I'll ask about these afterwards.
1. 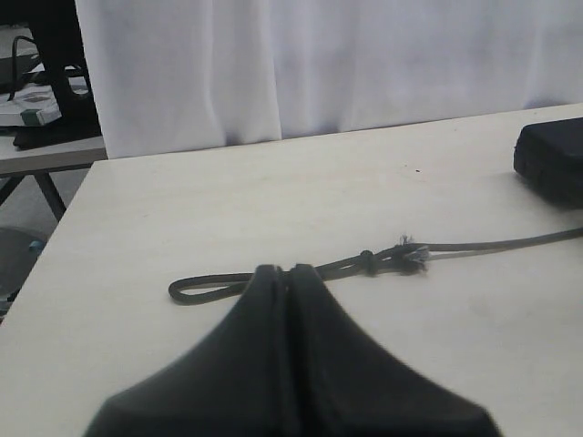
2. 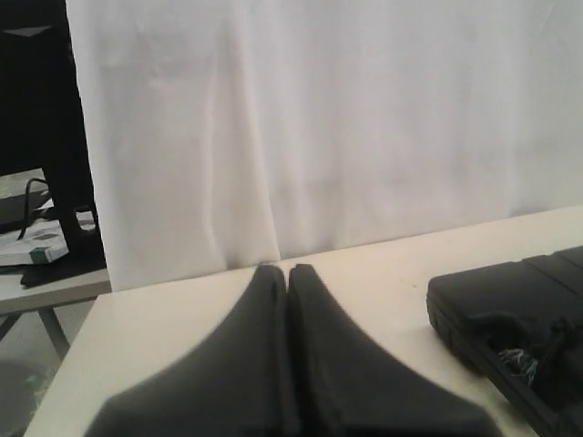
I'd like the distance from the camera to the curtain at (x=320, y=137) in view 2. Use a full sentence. The curtain at (x=320, y=137) in view 2 lies at roughly 664mm from the camera.
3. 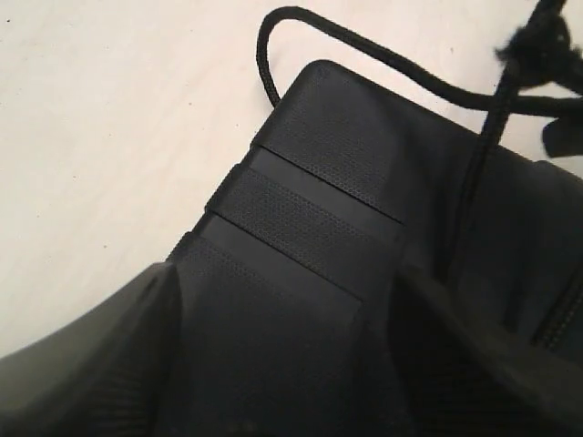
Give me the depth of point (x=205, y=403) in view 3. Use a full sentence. Along the camera's viewing axis, point (x=205, y=403) in view 3 is 168mm out.
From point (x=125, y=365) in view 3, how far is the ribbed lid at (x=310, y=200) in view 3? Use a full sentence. The distance from point (x=125, y=365) in view 3 to the ribbed lid at (x=310, y=200) in view 3 is 122mm.
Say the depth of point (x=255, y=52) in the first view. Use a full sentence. The camera's distance to point (x=255, y=52) in the first view comes out to 614mm.
